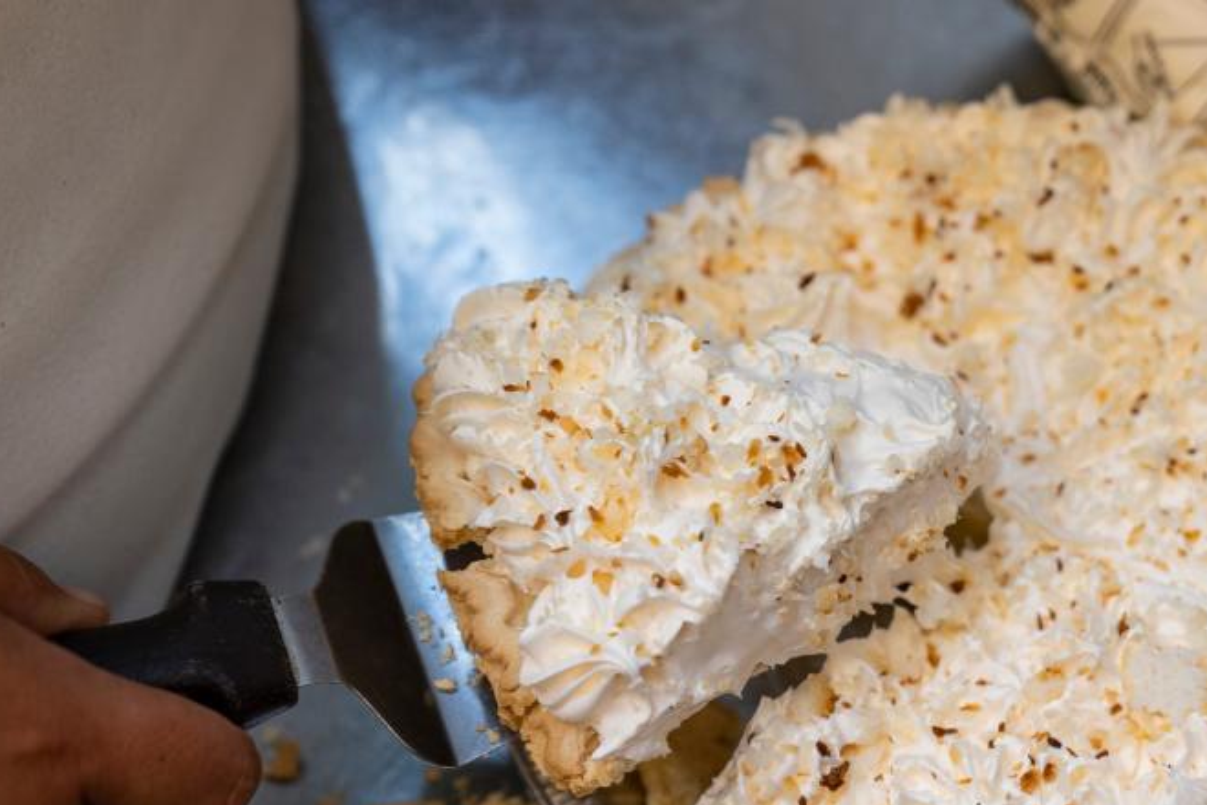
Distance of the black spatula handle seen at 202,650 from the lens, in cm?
52.1 centimeters
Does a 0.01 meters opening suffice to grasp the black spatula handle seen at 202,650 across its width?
no
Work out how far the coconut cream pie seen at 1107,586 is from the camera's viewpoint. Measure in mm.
591 millimeters
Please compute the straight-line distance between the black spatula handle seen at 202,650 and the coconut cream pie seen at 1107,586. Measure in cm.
23.1 centimeters
